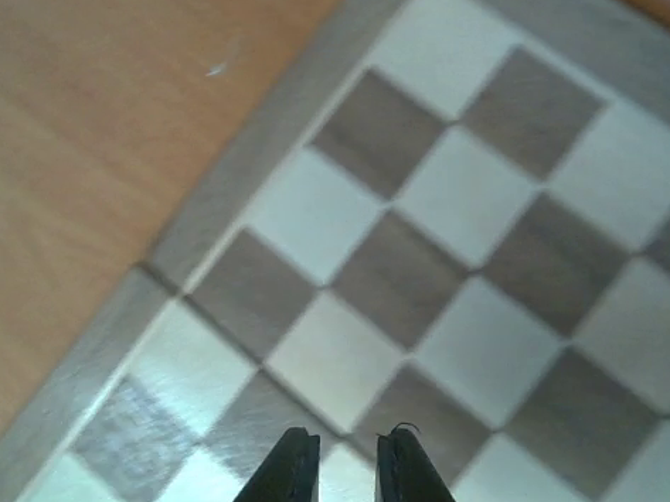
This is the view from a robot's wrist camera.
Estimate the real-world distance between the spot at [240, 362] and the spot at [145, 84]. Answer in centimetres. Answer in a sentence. A straight line from the spot at [240, 362] to the spot at [145, 84] would be 11.2 centimeters long.
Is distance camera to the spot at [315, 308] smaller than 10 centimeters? No
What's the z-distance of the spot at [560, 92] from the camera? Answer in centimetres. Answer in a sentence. From the look of it, the spot at [560, 92] is 15.6 centimeters from the camera.
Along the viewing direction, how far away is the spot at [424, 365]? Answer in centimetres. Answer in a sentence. The camera sees the spot at [424, 365] at a depth of 15.1 centimeters.
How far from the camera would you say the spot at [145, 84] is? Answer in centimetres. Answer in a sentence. Seen from the camera, the spot at [145, 84] lies at a depth of 20.5 centimeters.
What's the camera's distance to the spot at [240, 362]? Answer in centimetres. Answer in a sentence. Seen from the camera, the spot at [240, 362] lies at a depth of 16.0 centimeters.
